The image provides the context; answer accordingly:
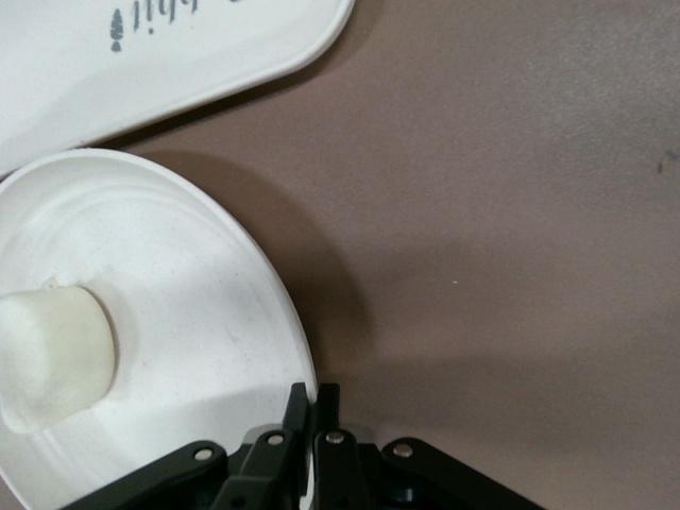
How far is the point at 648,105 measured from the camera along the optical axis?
123 millimetres

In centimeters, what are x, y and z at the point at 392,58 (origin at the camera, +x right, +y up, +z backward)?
(1.8, 7.0, -14.4)

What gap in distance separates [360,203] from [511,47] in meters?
0.071

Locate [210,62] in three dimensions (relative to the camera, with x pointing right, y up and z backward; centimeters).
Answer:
(-5.1, 7.6, -15.9)

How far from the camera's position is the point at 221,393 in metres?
0.181

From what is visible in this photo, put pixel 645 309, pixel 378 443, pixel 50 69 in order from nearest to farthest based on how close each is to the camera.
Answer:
pixel 645 309 → pixel 378 443 → pixel 50 69

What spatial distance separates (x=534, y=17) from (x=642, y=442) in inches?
5.66

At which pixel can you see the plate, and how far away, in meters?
(192,320), 0.181 meters

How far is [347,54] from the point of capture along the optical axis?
14.8 cm

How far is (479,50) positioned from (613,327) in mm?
102

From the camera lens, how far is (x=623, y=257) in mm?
131

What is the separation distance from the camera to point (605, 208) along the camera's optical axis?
5.12 inches

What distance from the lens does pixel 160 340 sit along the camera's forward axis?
0.620 feet

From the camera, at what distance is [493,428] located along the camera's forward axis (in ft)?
0.499

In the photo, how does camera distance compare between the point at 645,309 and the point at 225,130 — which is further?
the point at 225,130

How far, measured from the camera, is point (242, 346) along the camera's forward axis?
0.174m

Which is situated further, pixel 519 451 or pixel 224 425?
pixel 224 425
